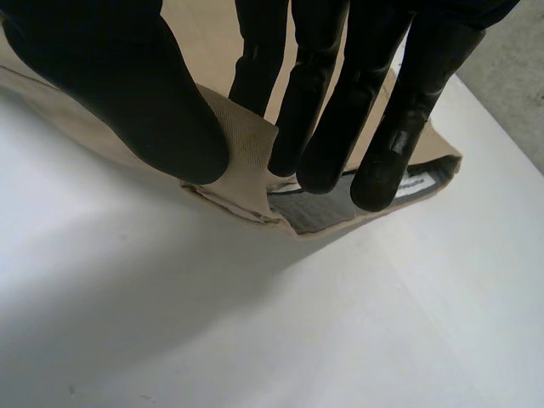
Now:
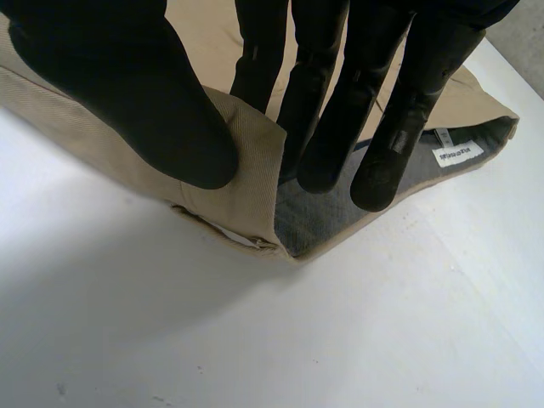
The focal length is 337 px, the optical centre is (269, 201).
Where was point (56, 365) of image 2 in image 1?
[68, 371]
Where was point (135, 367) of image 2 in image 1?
[129, 372]
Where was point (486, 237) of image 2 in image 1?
[433, 260]
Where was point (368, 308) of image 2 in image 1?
[321, 323]
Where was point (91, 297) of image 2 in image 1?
[94, 317]
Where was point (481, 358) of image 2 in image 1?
[418, 365]
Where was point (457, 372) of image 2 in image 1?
[396, 377]
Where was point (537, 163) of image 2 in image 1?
[489, 190]
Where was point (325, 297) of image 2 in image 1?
[285, 315]
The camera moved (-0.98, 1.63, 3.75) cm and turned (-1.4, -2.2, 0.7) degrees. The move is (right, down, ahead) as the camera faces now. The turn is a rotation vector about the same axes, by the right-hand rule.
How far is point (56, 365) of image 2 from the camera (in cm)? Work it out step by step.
In image 1: (68, 371)
Lens distortion: small
Corrected for the turn = (68, 371) rotated by (1.4, 2.2, -0.7) degrees = (89, 360)
Disparity in x = 89 - 56 = 33 px
Pixels from centre = 89 - 269 = -180 px
Depth = (focal length × move right - pixels from centre × move ahead) / disparity = (337 × (-0.98) - (-180) × 3.75) / 33 = (-330.26 - (-675)) / 33 = 344.74 / 33 = 10.4 cm
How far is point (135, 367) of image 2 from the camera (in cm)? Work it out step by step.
In image 1: (129, 372)
Lens distortion: small
Corrected for the turn = (129, 372) rotated by (1.4, 2.2, -0.7) degrees = (147, 361)
Disparity in x = 147 - 135 = 12 px
Pixels from centre = 147 - 269 = -122 px
Depth = (focal length × move right - pixels from centre × move ahead) / disparity = (337 × (-0.98) - (-122) × 3.75) / 12 = (-330.26 - (-457.5)) / 12 = 127.24 / 12 = 10.6 cm
